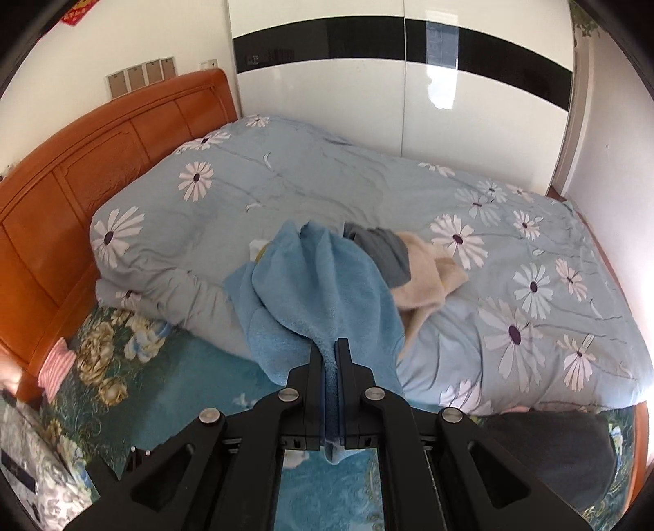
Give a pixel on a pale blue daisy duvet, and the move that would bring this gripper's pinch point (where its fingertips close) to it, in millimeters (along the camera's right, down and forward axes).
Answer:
[368,195], offset (150, -340, 728)

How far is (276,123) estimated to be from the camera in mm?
1017

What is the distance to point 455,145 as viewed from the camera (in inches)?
44.48

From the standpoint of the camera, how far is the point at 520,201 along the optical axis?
81.4 centimetres

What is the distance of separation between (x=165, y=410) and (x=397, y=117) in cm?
159.0

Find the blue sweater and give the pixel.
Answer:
[327,286]

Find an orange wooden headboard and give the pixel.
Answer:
[95,163]

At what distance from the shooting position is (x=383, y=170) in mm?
979

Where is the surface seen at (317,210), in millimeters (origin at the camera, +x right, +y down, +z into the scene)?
(-29, -232, 813)

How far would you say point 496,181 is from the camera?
95.4cm

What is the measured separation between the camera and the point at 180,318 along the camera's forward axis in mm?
521

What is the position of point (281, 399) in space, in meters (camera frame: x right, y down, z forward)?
(-0.014, 0.038, 0.073)

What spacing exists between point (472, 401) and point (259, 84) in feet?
5.932

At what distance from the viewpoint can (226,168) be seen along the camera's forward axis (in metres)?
0.778

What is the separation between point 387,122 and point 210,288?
1269 mm

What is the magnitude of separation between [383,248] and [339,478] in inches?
16.74

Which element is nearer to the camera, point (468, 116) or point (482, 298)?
point (482, 298)

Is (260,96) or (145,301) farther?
(260,96)

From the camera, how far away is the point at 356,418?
70mm

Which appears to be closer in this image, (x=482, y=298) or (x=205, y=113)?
(x=482, y=298)
